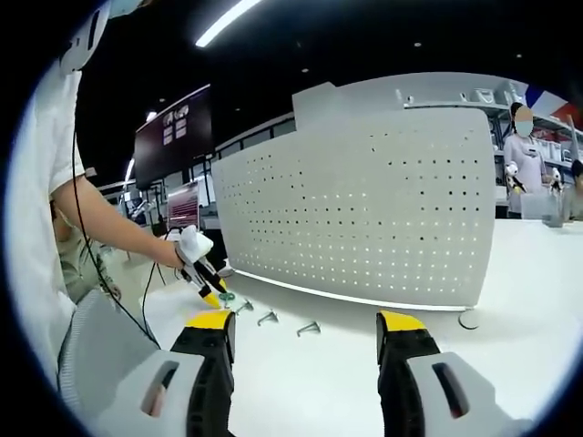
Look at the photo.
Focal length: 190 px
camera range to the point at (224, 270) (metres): 0.64
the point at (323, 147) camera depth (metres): 0.35
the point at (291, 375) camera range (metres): 0.22
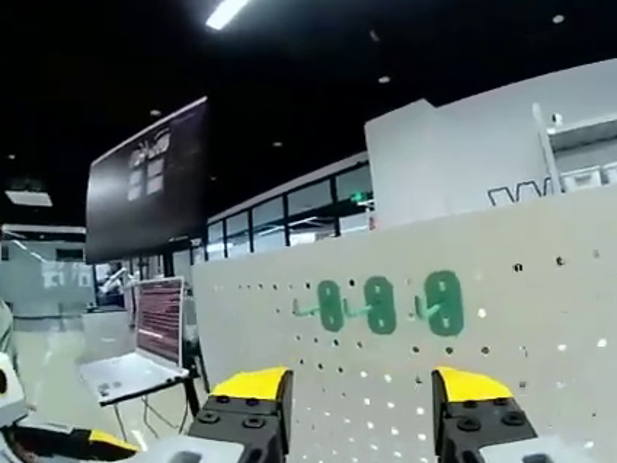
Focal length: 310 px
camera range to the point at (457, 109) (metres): 2.52
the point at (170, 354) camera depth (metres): 0.70
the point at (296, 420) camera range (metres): 0.30
